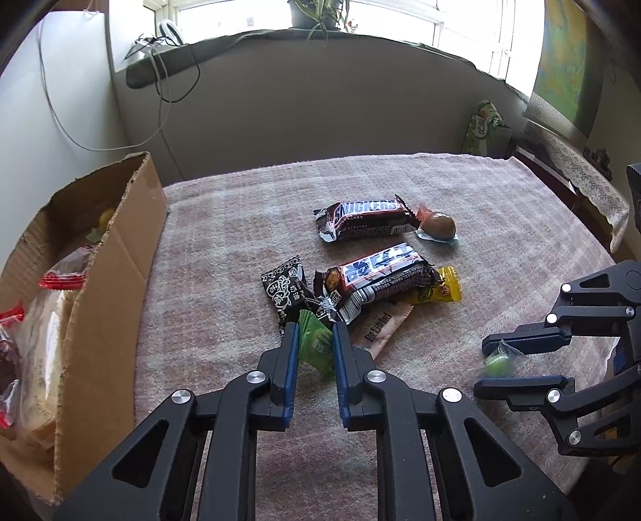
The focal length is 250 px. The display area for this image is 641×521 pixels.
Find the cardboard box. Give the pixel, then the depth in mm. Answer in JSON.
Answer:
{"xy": [108, 289], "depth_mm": 95}

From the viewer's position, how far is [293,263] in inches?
6.08

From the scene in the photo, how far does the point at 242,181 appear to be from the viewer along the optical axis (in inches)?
9.24

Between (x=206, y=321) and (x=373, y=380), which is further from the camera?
(x=206, y=321)

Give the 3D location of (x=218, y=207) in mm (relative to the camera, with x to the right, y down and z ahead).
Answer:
(-87, -53, 205)

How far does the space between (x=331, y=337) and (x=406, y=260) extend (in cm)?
6.7

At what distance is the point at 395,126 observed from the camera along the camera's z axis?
25.71 inches

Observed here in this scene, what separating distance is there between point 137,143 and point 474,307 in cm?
74.5

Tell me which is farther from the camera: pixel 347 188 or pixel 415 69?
pixel 415 69

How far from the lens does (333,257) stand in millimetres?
173

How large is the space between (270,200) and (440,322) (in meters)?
0.170

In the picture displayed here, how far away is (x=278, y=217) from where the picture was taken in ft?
0.648

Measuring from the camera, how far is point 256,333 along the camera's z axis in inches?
5.30

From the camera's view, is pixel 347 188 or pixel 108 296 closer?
pixel 108 296

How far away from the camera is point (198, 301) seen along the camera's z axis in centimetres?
14.5

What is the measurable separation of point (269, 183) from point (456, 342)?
0.213 metres

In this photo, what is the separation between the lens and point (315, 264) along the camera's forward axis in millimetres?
168

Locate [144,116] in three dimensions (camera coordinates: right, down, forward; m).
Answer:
(-0.425, -0.372, 0.415)

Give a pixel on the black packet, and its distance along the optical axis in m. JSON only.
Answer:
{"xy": [285, 292], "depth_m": 0.140}

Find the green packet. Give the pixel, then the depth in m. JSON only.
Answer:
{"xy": [316, 346], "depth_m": 0.113}
